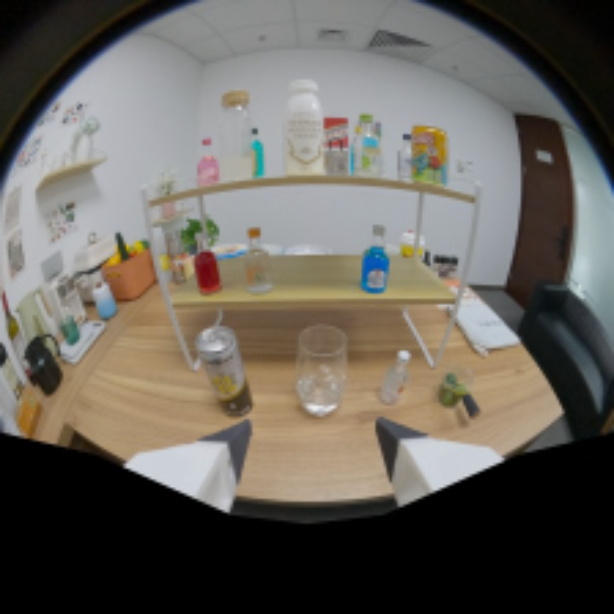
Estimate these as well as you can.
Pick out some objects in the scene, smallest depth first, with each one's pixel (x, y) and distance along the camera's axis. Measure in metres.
white bottle: [302, 113], 0.219 m
yellow snack bag: [428, 143], 0.231 m
glass jar with lid: [234, 143], 0.241 m
metal shaker can: [217, 349], 0.274 m
clear drinking glass: [322, 360], 0.279 m
clear drinking glass: [456, 382], 0.325 m
white bottle: [404, 157], 0.328 m
blue liquid bottle: [374, 261], 0.329 m
small clear glass bottle: [256, 261], 0.330 m
white bottle: [396, 379], 0.331 m
red liquid bottle: [206, 267], 0.339 m
pink bottle: [209, 168], 0.344 m
two-tier wooden rack: [300, 280], 0.397 m
orange basket: [132, 278], 0.655 m

